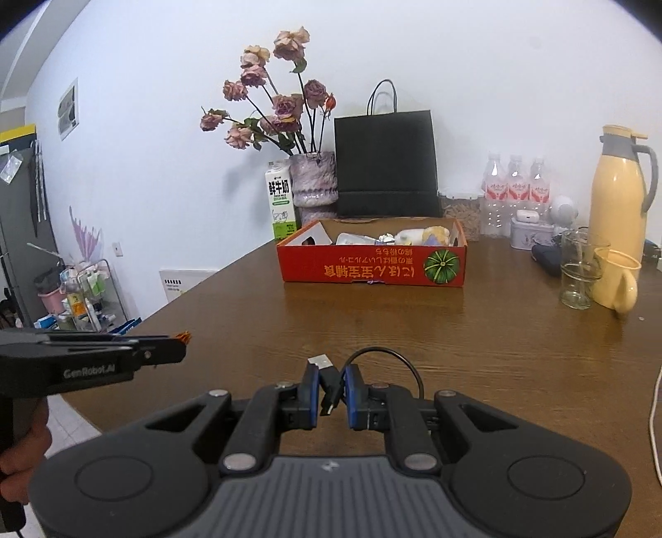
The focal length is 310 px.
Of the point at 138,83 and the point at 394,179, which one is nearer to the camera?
the point at 394,179

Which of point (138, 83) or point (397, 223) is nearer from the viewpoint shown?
point (397, 223)

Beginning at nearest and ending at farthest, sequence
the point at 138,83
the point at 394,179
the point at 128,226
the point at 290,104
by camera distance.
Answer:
the point at 290,104 → the point at 394,179 → the point at 138,83 → the point at 128,226

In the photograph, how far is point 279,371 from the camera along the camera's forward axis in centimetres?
33.1

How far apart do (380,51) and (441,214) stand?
48.5 centimetres

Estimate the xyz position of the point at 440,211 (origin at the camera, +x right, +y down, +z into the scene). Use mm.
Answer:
(258, -207, 683)

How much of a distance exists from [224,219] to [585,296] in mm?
1089

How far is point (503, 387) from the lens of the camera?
10.28 inches

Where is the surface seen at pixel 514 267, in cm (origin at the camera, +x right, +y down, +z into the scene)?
(35.9, -6.2, 52.6)

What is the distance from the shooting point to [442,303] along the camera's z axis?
431 millimetres

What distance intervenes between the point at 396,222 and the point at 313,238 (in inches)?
7.43

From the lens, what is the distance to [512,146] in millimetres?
623

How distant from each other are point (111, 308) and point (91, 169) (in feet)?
2.891

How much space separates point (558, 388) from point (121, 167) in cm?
170.9

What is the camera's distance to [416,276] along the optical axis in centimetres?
48.2

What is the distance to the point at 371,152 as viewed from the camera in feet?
2.232

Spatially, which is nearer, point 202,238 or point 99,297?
point 202,238

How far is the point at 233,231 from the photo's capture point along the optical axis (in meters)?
1.069

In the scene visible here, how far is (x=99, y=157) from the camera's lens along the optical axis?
1.171 meters

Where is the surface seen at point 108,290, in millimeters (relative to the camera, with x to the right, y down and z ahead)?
(-1396, -49, 1558)

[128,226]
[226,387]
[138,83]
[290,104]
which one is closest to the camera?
[226,387]

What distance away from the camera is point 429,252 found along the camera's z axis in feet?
1.497

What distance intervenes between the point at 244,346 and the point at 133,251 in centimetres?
136.1
